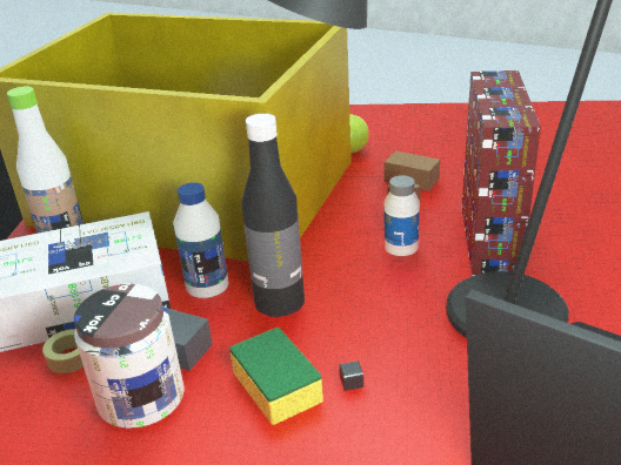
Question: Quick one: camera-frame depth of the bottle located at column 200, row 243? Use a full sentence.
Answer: From where the picture was taken, the bottle located at column 200, row 243 is about 82.9 centimetres away.

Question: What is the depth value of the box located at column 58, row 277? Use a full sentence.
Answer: The z-distance from the camera to the box located at column 58, row 277 is 79.7 centimetres.

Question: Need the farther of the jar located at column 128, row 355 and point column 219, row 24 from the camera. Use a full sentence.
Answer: Between the jar located at column 128, row 355 and point column 219, row 24, the more distant from the lens is point column 219, row 24.

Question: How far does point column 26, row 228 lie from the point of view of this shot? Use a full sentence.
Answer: Looking through the camera, point column 26, row 228 is about 103.6 centimetres away.

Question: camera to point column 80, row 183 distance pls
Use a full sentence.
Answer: The image puts point column 80, row 183 at a depth of 96.1 centimetres.

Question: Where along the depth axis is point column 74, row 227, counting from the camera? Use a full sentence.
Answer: From the lens, point column 74, row 227 is about 88.8 centimetres away.

